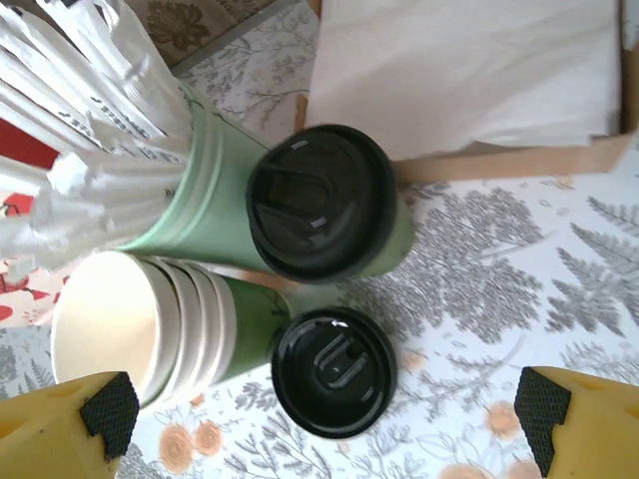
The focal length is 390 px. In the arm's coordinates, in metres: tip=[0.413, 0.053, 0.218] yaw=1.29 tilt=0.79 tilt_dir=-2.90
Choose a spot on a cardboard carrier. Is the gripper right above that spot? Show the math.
Cardboard carrier: pixel (600, 157)
Going straight down, the gripper lands at: (457, 346)
Error right in the image ≈ 0.095 m
Error up in the image ≈ 0.108 m
Image right, in the arm's axes = (cos(yaw), sin(yaw)) = (cos(1.29), sin(1.29)) = (0.277, 0.961)
Image up, in the arm's axes = (-sin(yaw), cos(yaw)) = (-0.961, 0.277)
Move = error right × image right + error up × image up = 0.095 × (0.277, 0.961) + 0.108 × (-0.961, 0.277) = (-0.077, 0.121) m
Target = tip + move = (0.413, 0.053) + (-0.077, 0.121) = (0.336, 0.174) m
Distance to move = √((-0.077)² + 0.121²) = 0.143 m
Lined up (within 0.02 m)? 0.143 ≥ 0.02, so no
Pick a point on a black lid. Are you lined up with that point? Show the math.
Black lid: pixel (333, 366)
Going straight down, the gripper lands at: (457, 346)
Error right in the image ≈ -0.086 m
Error up in the image ≈ -0.013 m
Image right, in the arm's axes = (cos(yaw), sin(yaw)) = (cos(1.29), sin(1.29)) = (0.277, 0.961)
Image up, in the arm's axes = (-sin(yaw), cos(yaw)) = (-0.961, 0.277)
Move = error right × image right + error up × image up = -0.086 × (0.277, 0.961) + (-0.013) × (-0.961, 0.277) = (-0.011, -0.086) m
Target = tip + move = (0.413, 0.053) + (-0.011, -0.086) = (0.402, -0.033) m
Distance to move = √((-0.011)² + (-0.086)²) = 0.087 m
Lined up (within 0.02 m)? 0.087 ≥ 0.02, so no
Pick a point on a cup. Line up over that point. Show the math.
Cup: pixel (116, 313)
Going straight down, the gripper lands at: (457, 346)
Error right in the image ≈ -0.172 m
Error up in the image ≈ 0.024 m
Image right, in the arm's axes = (cos(yaw), sin(yaw)) = (cos(1.29), sin(1.29)) = (0.277, 0.961)
Image up, in the arm's axes = (-sin(yaw), cos(yaw)) = (-0.961, 0.277)
Move = error right × image right + error up × image up = -0.172 × (0.277, 0.961) + 0.024 × (-0.961, 0.277) = (-0.071, -0.159) m
Target = tip + move = (0.413, 0.053) + (-0.071, -0.159) = (0.342, -0.106) m
Distance to move = √((-0.071)² + (-0.159)²) = 0.174 m
Already lined up (within 0.02 m)? 0.174 ≥ 0.02, so no
